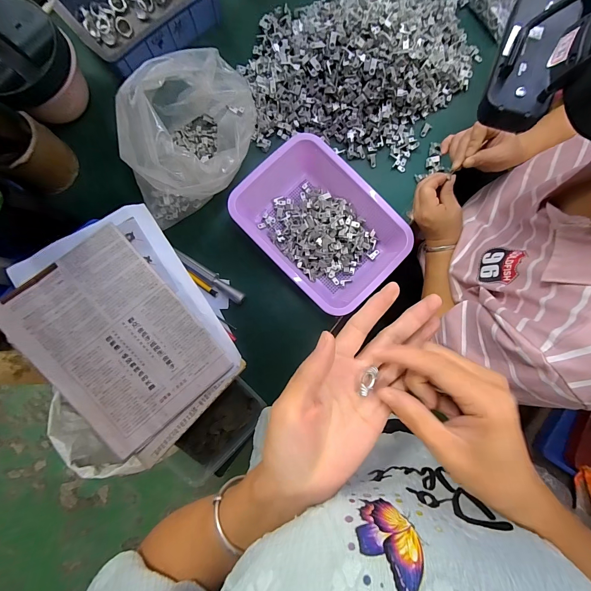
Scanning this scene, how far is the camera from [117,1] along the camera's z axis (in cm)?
61.0

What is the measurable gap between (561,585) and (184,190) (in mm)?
536

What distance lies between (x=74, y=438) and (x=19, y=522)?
1.018m

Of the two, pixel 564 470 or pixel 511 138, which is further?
pixel 564 470

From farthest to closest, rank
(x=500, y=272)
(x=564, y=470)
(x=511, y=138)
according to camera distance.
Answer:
(x=564, y=470), (x=511, y=138), (x=500, y=272)

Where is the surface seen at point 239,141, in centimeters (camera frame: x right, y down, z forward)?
(-8.5, -24.1, 50.6)

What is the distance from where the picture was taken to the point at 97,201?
2.051ft

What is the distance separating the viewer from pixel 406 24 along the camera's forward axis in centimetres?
52.1

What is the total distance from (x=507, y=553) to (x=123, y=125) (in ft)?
1.817

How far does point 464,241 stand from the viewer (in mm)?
467

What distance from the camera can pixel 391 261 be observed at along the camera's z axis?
0.491m

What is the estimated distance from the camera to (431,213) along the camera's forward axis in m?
0.445

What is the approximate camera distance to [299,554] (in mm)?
167

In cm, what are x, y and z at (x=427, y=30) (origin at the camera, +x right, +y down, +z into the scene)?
(24.2, -47.7, 56.2)

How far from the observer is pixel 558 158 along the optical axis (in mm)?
399

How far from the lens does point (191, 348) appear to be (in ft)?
1.492

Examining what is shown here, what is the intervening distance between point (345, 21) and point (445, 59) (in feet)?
0.659

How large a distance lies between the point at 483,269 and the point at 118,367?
0.522 metres

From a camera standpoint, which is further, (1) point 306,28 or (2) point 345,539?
(1) point 306,28

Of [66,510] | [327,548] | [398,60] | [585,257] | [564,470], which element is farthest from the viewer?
[66,510]

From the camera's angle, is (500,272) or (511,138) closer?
(500,272)

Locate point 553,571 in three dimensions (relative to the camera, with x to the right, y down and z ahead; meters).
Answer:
(0.139, 0.149, 0.153)

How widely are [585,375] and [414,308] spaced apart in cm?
20.6
